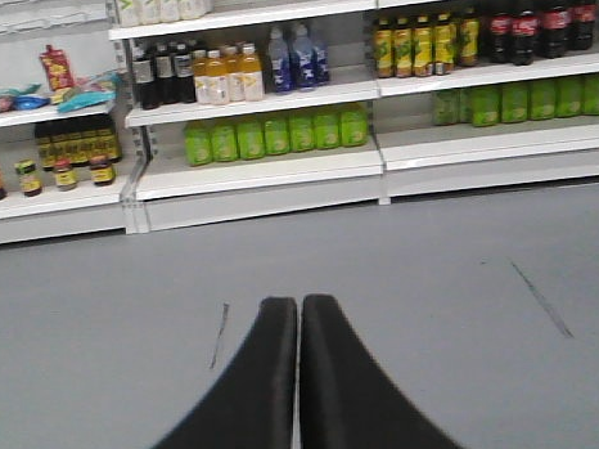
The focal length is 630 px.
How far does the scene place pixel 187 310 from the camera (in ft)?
6.009

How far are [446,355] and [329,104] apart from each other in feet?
3.651

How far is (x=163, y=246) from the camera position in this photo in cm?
218.9

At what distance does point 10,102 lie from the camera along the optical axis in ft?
7.257

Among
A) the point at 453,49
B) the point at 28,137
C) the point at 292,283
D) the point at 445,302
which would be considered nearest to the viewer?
the point at 445,302

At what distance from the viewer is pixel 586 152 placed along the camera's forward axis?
2221mm

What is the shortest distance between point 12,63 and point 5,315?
1039 mm

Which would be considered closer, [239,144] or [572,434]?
[572,434]

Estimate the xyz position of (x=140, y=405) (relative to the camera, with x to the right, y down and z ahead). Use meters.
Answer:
(-0.369, 0.419, 1.510)

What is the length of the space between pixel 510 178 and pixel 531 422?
3.655 ft

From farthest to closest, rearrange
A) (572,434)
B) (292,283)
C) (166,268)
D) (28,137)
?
(28,137), (166,268), (292,283), (572,434)

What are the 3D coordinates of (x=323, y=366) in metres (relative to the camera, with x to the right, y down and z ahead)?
(0.003, 0.020, 0.092)

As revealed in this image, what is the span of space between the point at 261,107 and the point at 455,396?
3.854 ft

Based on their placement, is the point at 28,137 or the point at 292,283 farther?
the point at 28,137

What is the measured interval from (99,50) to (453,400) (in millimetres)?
1807

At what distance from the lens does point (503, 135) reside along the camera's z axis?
2.318m

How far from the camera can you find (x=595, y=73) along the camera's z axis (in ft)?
7.522

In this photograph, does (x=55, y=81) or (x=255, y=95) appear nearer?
(x=255, y=95)

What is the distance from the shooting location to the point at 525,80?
232.3 centimetres

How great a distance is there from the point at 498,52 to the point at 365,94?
49.5 centimetres

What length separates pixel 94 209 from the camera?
2.250m

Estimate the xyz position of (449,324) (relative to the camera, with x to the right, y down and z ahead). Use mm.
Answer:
(379, 255, 1648)

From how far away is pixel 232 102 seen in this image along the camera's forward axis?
86.11 inches
